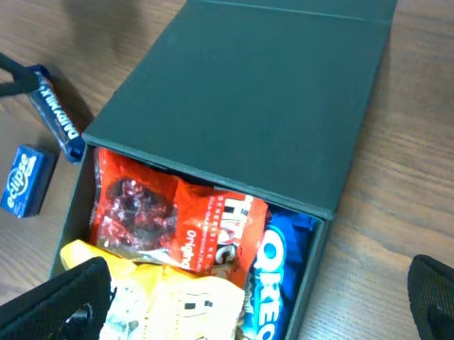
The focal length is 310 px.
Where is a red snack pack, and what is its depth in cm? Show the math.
Location: (174, 222)
Opposite edges: (156, 263), (183, 180)
Size in the image = sqrt((183 - 156)^2 + (263 - 180)^2) = 87 px
True size ≈ 6.9 cm
Depth = focal length * true size / size in the image = 310 * 6.9 / 87 = 24.6 cm
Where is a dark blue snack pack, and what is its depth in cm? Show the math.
Location: (31, 171)
Opposite edges: (16, 215), (38, 150)
Size in the image = sqrt((38 - 16)^2 + (215 - 150)^2) = 69 px
True size ≈ 7.9 cm
Depth = focal length * true size / size in the image = 310 * 7.9 / 69 = 35.5 cm
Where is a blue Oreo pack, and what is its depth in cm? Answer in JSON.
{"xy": [277, 269], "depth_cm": 22.6}
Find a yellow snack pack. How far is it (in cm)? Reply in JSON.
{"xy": [172, 305], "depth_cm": 21.7}
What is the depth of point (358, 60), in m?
0.238
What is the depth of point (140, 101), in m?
0.248
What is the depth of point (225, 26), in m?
0.282
